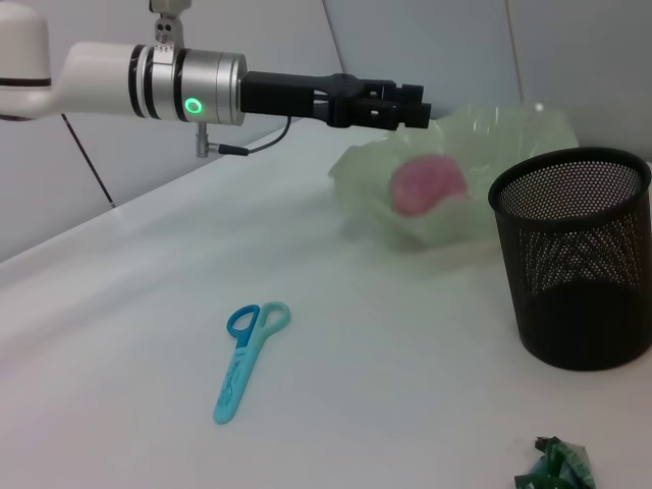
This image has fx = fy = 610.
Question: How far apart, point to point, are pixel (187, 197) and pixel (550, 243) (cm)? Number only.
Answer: 58.1

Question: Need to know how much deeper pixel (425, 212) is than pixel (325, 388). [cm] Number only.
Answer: 8.5

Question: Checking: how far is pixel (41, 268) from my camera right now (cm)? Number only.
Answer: 74.4

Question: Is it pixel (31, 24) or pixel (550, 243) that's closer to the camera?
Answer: pixel (550, 243)

